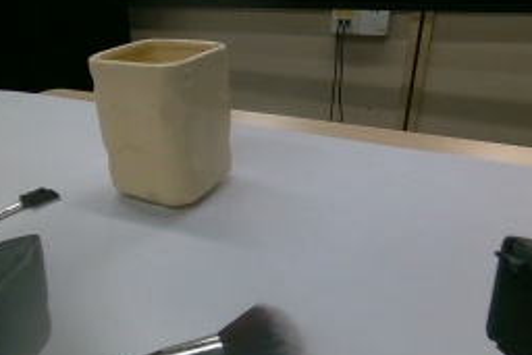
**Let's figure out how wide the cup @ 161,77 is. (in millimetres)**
96 mm.

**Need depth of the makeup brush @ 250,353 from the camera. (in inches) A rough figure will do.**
8 in.

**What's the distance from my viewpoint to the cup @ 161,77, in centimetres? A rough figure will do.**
29 cm.

